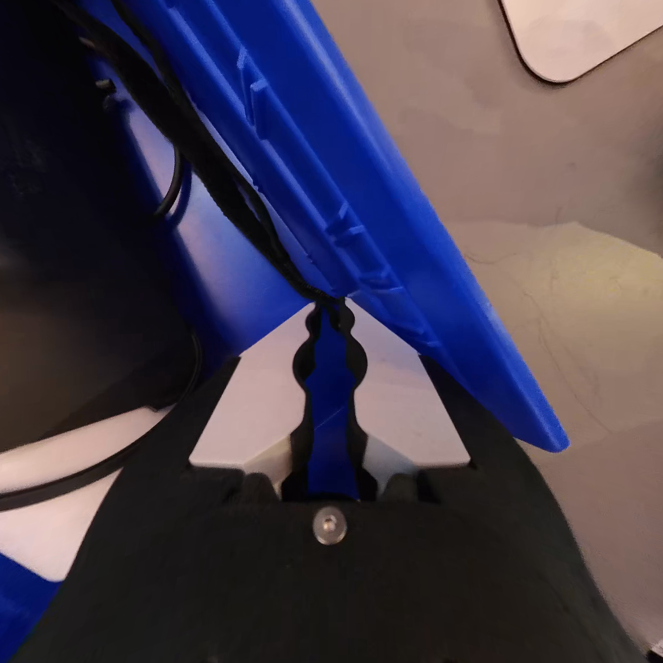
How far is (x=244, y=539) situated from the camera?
0.047 metres

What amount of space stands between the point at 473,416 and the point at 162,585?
0.238 feet

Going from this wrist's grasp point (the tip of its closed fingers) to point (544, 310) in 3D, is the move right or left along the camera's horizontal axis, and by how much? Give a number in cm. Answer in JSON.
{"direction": "right", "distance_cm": 14.4}

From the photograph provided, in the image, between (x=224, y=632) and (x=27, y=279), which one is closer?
(x=224, y=632)

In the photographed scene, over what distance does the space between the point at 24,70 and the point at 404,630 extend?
7.53 inches

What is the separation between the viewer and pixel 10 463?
7.9cm

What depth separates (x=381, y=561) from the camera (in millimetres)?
45

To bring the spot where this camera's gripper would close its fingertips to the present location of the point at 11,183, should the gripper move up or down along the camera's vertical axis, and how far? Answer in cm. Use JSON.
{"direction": "up", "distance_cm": 3.2}

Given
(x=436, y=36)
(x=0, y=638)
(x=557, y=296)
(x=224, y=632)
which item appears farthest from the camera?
(x=557, y=296)

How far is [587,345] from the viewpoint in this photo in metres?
0.198

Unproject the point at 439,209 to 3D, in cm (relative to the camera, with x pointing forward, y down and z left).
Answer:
(16.7, -7.4, -6.5)

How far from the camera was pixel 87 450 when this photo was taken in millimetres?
90

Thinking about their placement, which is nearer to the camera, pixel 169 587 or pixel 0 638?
pixel 169 587

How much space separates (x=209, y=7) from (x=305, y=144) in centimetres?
3.9

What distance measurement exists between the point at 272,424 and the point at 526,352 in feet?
0.629

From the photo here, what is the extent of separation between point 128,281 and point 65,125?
0.063 m

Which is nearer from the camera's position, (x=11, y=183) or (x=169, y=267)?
(x=11, y=183)

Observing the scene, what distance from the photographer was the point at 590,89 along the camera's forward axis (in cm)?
16.9

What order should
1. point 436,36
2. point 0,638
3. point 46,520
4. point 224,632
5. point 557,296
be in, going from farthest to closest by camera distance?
point 557,296, point 436,36, point 0,638, point 46,520, point 224,632

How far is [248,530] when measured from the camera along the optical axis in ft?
0.158

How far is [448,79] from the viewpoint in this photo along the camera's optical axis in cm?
15.6

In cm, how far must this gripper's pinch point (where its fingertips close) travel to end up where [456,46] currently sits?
15.8

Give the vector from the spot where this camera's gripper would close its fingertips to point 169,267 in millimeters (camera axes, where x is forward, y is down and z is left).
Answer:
(-5, -18, 86)

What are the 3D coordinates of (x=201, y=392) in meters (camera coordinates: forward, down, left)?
(0.081, 0.018, 0.038)

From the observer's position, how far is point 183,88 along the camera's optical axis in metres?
0.128

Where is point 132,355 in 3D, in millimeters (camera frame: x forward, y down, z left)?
(105, 9, 75)

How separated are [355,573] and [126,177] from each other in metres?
0.171
